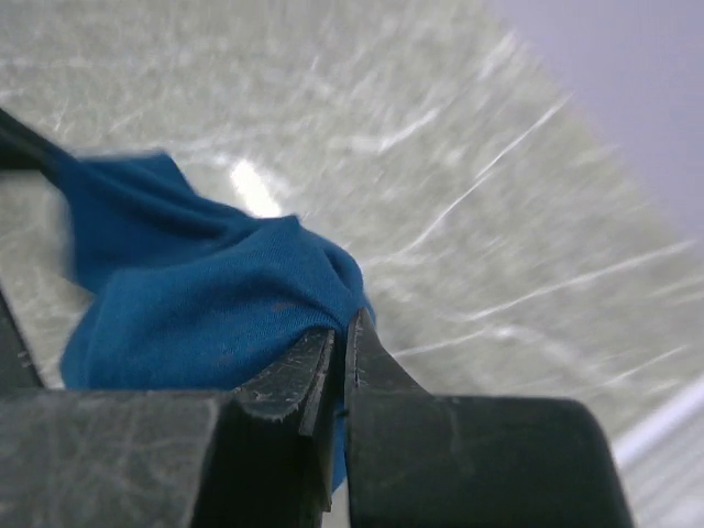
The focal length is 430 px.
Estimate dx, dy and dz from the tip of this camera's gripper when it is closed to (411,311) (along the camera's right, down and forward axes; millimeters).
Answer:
(62, 36, 330)

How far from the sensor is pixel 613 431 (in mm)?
464

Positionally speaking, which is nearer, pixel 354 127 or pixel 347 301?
pixel 347 301

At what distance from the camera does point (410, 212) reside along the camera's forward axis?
1.684 feet

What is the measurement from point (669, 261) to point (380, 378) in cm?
58.6

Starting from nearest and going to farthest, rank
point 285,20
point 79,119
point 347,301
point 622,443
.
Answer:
1. point 347,301
2. point 622,443
3. point 79,119
4. point 285,20

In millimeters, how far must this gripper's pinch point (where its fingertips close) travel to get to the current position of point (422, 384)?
337

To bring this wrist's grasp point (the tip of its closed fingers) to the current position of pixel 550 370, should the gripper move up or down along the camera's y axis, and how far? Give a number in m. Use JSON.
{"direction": "down", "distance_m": 0.101}

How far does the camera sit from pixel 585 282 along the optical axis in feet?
1.676

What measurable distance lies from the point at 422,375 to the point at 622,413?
0.740ft

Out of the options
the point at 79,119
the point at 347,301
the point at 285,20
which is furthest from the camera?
the point at 285,20

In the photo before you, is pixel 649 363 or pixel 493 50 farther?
pixel 493 50

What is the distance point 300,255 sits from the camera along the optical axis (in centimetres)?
14.8

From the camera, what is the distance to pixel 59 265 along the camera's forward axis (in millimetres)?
456

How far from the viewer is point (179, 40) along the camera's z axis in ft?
1.806

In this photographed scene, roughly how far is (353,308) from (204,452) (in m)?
0.108

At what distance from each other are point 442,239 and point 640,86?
0.290 meters

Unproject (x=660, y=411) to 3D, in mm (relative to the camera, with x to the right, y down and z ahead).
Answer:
(334, 166, 475)

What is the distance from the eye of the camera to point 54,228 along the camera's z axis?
18.37 inches

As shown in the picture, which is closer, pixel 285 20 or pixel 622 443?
pixel 622 443

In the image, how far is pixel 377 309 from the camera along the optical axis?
476mm

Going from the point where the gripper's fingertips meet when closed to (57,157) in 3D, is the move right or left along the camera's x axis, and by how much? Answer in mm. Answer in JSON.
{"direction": "left", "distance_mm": 167}

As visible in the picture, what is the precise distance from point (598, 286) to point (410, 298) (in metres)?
0.229

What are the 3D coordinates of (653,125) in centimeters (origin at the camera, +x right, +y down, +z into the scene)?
(34.8, -16.1, 50.6)

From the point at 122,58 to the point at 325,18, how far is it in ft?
0.870

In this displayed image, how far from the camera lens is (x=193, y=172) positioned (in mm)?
501

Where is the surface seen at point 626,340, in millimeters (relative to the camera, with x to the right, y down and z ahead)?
(307, 90, 495)
